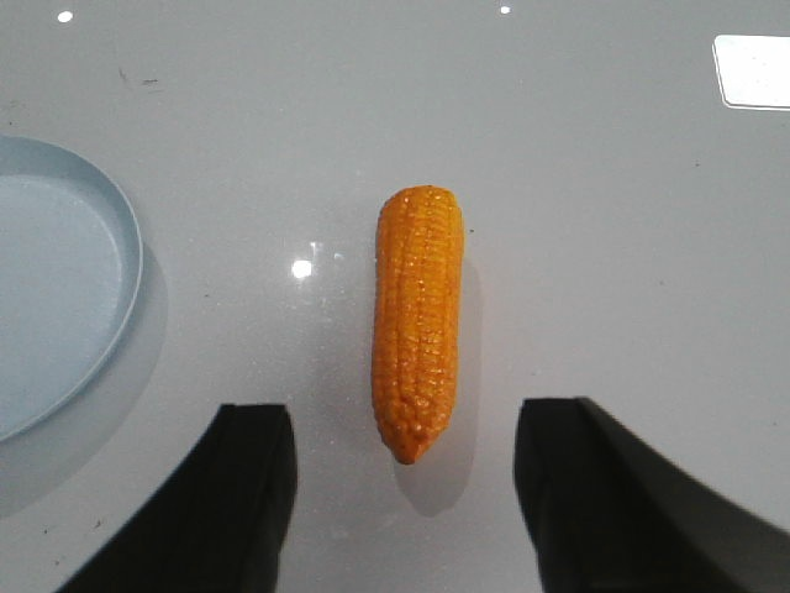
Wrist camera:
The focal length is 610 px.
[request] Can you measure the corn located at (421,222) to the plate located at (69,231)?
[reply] approximately 20.9cm
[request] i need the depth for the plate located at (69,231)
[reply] approximately 35.3cm
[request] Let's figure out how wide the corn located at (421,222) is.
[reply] approximately 3.8cm
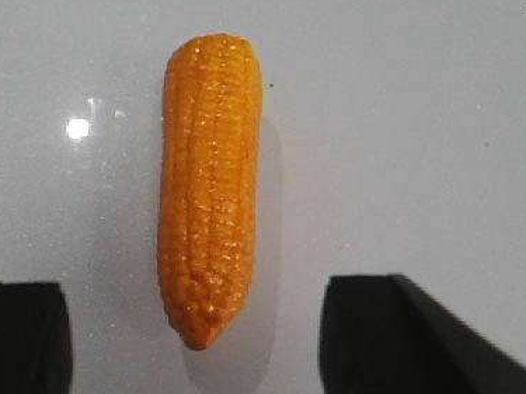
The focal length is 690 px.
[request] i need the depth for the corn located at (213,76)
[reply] approximately 29.1cm
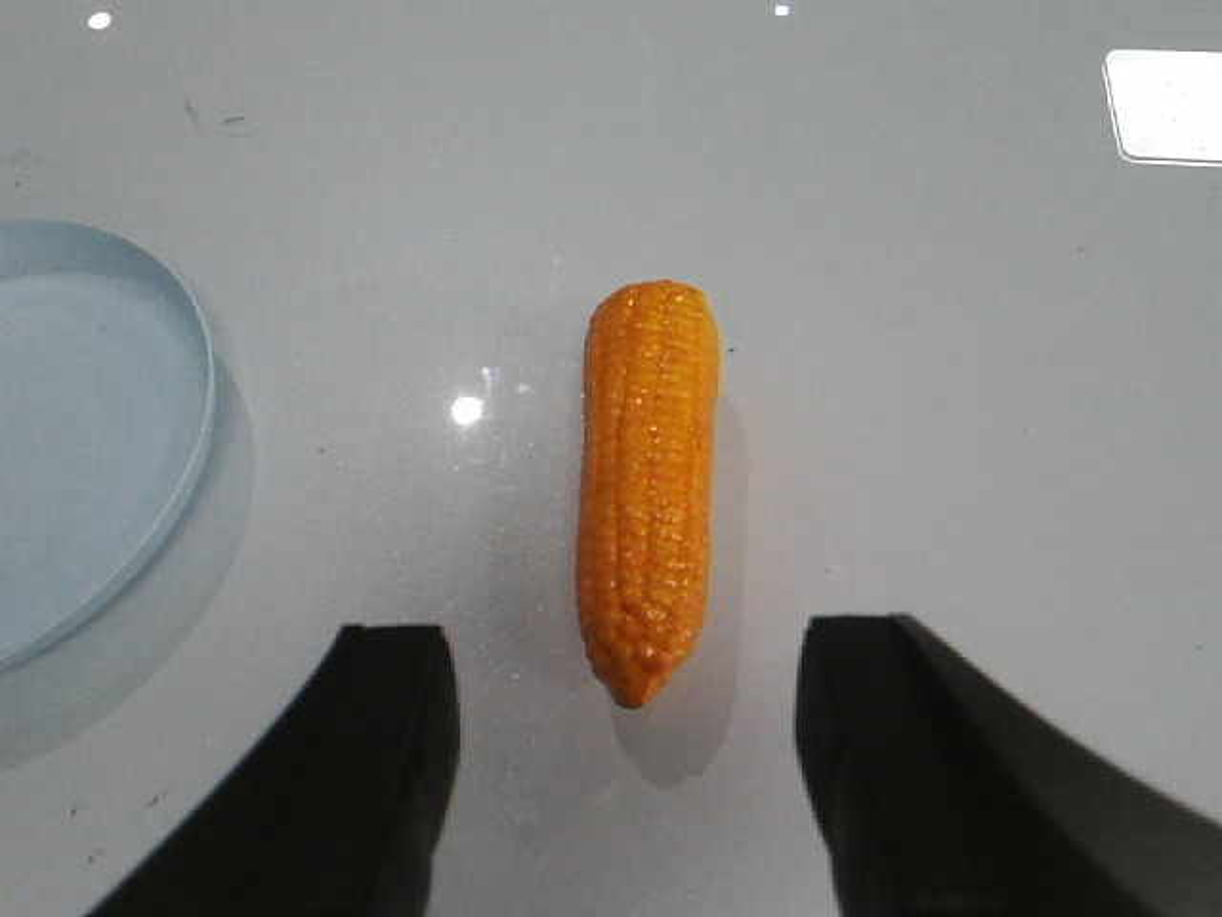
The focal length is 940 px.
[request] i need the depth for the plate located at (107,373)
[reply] approximately 34.8cm
